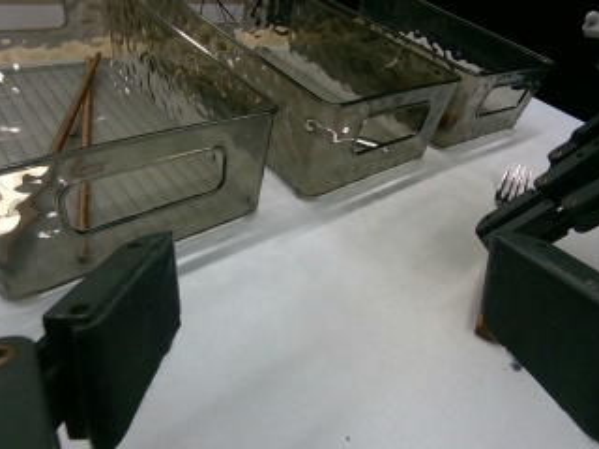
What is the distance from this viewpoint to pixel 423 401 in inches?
7.78

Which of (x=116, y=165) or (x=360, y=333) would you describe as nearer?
(x=116, y=165)

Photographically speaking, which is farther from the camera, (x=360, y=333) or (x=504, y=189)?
(x=504, y=189)

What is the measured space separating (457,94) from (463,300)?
19.9 cm

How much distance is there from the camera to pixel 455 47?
49.1cm

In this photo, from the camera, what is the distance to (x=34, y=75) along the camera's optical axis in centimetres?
34.7

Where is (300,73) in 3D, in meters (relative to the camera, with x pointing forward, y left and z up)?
(0.466, -0.001, 0.173)

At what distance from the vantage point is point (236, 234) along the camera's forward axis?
257 millimetres

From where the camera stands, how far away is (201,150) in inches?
8.12

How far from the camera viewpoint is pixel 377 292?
9.61 inches

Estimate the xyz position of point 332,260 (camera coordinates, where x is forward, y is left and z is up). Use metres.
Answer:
(0.256, -0.021, -0.023)

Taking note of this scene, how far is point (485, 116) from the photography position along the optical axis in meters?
0.405

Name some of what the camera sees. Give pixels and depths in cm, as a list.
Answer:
- tines [513, 180]: 36.9 cm

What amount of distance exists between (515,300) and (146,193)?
0.234 metres

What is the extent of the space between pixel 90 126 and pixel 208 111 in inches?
3.68

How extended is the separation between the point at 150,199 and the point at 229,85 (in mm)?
89

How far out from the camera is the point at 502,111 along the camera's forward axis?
42.0 centimetres

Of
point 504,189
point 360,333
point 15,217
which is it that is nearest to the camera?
point 15,217
